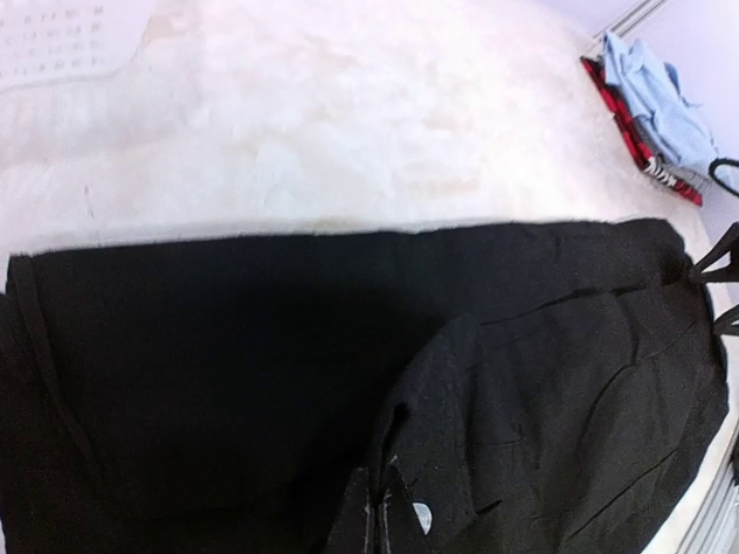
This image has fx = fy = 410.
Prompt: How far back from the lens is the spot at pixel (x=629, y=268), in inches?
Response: About 12.1 inches.

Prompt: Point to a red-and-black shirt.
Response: (x=626, y=137)

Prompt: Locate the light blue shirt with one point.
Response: (x=667, y=102)

